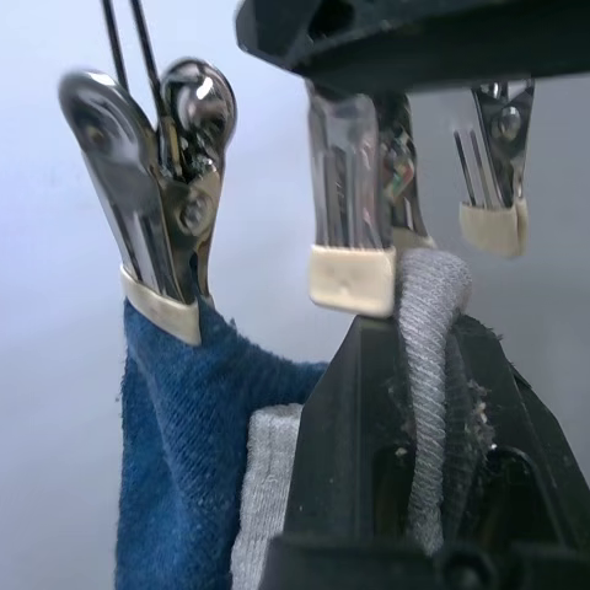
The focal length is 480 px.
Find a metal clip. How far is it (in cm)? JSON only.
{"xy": [156, 177], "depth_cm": 8.8}
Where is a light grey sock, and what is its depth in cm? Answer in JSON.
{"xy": [435, 277], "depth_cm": 9.2}
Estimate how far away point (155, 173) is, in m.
0.09
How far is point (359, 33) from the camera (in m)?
0.07
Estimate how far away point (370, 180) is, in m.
0.09
